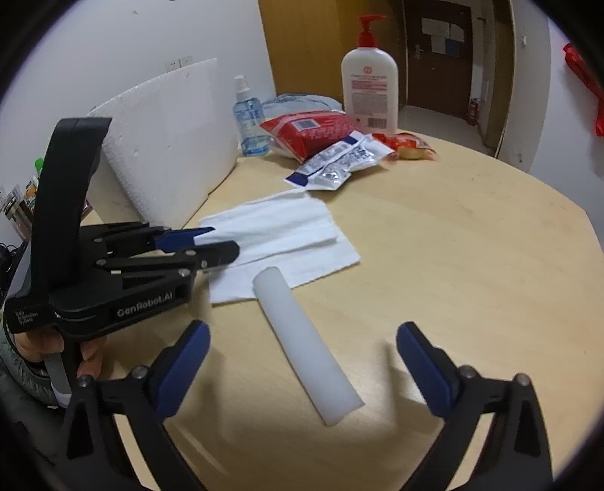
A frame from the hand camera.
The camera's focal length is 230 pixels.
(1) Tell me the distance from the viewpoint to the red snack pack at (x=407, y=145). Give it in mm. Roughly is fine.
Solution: 245
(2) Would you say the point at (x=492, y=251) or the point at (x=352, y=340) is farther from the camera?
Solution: point at (x=492, y=251)
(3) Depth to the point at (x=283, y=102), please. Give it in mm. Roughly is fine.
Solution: 1395
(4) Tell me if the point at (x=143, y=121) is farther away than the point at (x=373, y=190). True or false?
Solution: false
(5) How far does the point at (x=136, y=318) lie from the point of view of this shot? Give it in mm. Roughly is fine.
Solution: 90
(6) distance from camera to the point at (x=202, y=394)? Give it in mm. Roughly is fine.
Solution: 119
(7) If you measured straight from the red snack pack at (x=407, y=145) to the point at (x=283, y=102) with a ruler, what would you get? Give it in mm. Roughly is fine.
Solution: 1529
